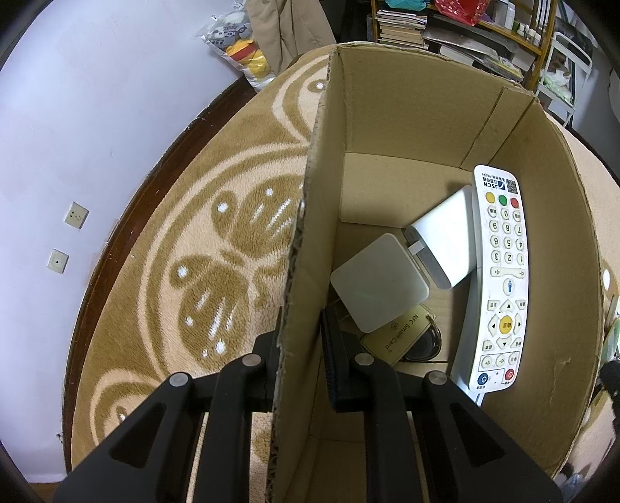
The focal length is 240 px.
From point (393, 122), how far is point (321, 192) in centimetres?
10.7

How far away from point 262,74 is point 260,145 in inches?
33.52

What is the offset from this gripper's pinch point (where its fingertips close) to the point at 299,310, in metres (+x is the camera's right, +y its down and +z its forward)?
(-0.002, -0.016, -0.054)

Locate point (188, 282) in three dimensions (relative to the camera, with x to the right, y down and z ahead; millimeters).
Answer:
(-113, 28, 209)

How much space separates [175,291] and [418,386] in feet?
0.723

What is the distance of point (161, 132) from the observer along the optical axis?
0.763m

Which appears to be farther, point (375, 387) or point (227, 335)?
point (227, 335)

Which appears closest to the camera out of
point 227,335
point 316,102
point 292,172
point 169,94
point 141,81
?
point 227,335

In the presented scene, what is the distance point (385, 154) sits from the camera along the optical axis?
187mm

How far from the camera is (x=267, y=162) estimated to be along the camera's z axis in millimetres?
237

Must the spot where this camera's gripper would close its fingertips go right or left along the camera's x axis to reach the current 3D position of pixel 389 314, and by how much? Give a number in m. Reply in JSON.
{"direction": "right", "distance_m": 0.048}

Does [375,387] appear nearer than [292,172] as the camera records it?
Yes

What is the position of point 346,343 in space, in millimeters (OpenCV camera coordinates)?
(15, 36, 88)

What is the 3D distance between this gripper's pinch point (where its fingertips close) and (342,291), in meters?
0.028

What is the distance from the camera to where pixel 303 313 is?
82 millimetres

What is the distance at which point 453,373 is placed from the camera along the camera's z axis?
0.124 meters

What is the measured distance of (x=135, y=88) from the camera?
1.790 feet

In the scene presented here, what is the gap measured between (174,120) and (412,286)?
1073mm

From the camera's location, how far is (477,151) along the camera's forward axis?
0.477ft

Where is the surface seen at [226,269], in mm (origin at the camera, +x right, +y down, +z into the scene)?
(-72, 15, 204)

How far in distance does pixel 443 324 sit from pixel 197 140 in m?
1.131

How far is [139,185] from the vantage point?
803mm

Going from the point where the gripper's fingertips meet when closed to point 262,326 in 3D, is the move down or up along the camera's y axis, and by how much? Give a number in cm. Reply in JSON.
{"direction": "down", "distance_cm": 2.3}

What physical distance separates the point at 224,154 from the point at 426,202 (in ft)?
0.742

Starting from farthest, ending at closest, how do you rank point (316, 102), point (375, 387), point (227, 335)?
1. point (316, 102)
2. point (227, 335)
3. point (375, 387)

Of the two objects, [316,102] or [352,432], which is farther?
[316,102]

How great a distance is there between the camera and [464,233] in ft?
0.436
